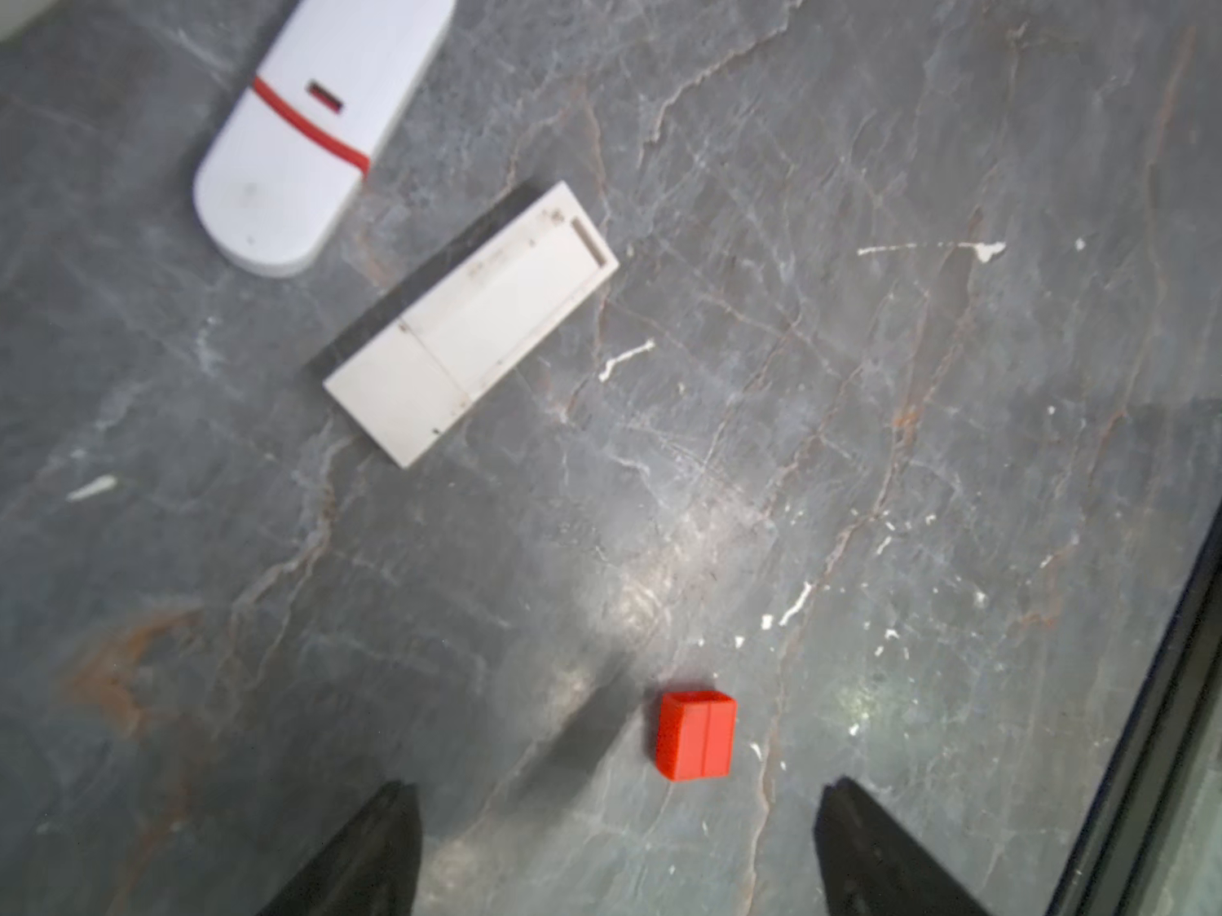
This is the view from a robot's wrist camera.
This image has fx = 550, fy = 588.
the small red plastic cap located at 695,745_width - 0.7 inches.
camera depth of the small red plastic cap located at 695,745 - 4.8 inches.
